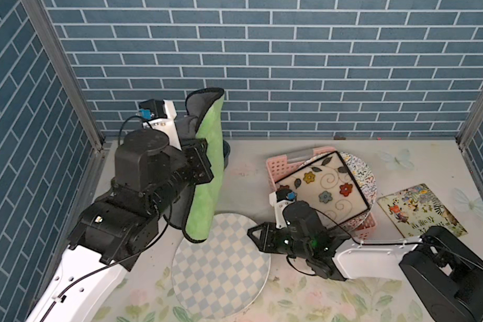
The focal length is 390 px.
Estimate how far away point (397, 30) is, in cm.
98.6
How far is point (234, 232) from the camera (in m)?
0.944
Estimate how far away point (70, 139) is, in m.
1.115
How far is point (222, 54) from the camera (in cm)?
103.6
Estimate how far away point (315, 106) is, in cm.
117.8
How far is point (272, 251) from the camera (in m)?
0.848
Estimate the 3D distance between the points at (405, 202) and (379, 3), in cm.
52.5
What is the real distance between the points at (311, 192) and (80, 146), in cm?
72.1
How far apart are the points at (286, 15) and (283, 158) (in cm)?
37.0
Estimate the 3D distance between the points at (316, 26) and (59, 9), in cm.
62.6
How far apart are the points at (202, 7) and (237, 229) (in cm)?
54.9
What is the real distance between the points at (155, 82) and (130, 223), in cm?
73.7
